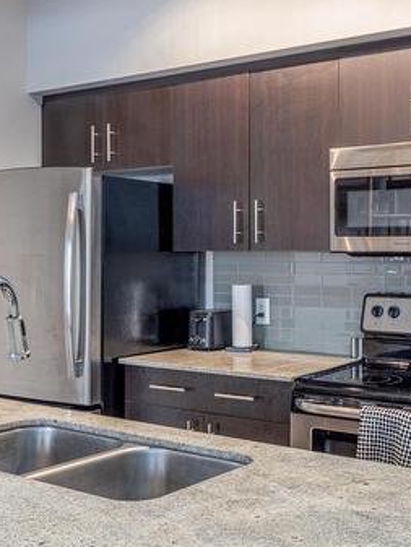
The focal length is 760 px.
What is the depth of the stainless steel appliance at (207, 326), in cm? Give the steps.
Opposite edges: (188, 329), (230, 329)
Physical span ≈ 19.7 cm
Span in the image = 230 - 188 = 42 px
Distance = focal length * physical span / span in the image = 760 * 19.7 / 42 = 356.5 cm
